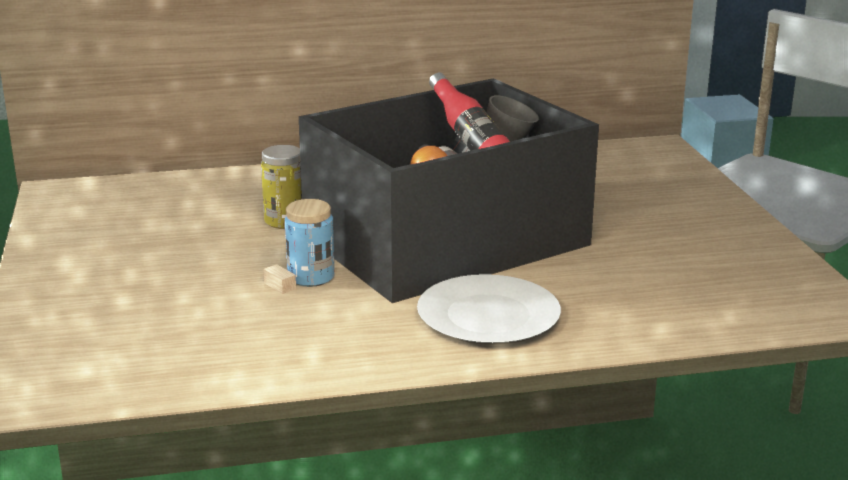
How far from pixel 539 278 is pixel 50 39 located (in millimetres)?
1028

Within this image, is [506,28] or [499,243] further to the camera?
[506,28]

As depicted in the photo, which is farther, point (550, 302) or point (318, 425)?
point (318, 425)

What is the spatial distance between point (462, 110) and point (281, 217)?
38.1 cm

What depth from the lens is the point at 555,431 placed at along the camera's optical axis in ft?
9.311

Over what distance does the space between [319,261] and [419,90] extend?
64.4cm

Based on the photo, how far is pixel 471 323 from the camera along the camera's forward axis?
5.921 ft

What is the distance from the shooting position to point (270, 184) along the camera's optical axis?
82.22 inches

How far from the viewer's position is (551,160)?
6.378ft

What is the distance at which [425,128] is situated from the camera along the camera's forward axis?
214.5cm

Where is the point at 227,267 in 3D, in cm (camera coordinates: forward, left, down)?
(198.6, 32.5, 4.6)

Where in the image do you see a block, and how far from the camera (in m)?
(279, 279), 1.894 m

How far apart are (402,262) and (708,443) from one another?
125.1 cm

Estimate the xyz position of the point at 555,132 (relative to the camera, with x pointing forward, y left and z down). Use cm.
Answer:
(193.7, -21.2, -17.4)

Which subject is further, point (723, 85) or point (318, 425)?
point (723, 85)

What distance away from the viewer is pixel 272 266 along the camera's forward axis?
1.932 metres

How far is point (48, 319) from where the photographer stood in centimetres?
182.3

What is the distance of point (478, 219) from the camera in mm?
1905

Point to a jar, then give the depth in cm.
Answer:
(280,182), 208.1 cm
